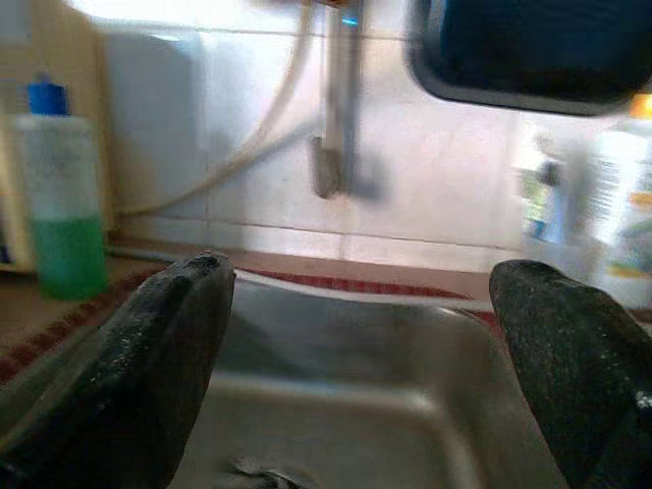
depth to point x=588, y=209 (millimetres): 459
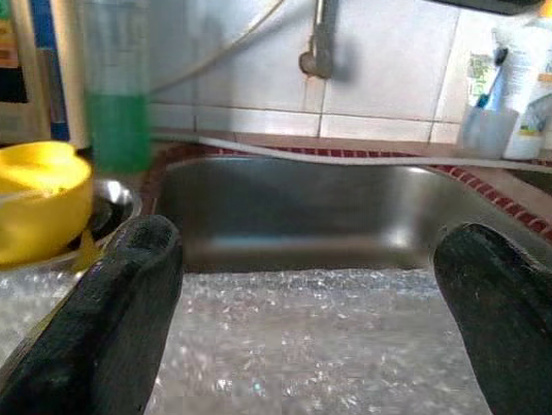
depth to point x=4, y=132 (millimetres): 413
